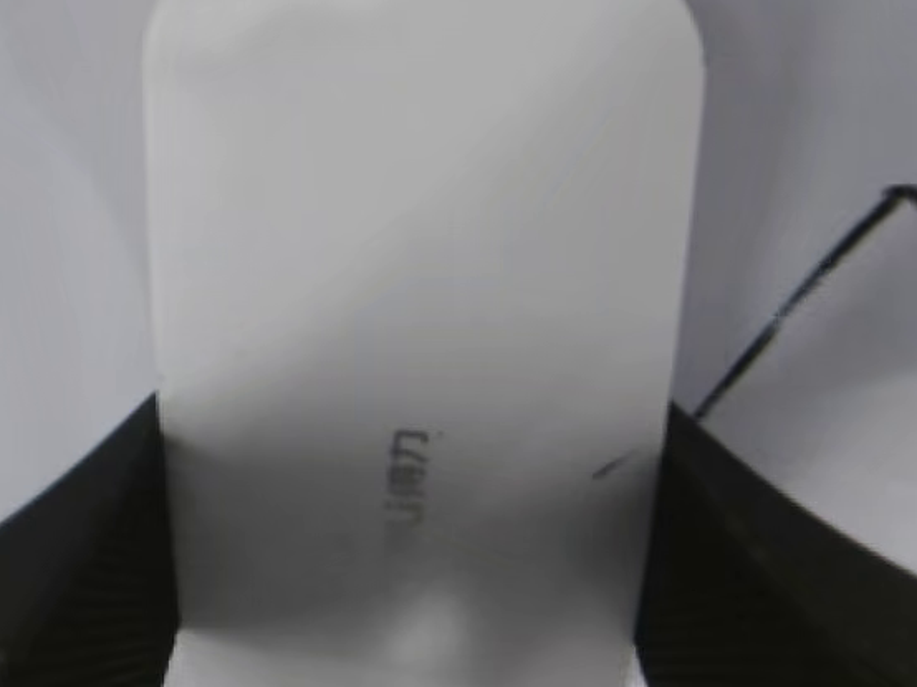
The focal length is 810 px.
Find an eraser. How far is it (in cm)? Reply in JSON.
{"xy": [424, 191], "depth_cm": 9.0}
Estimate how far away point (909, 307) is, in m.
0.120
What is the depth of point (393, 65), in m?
0.087
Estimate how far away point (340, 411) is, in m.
0.096
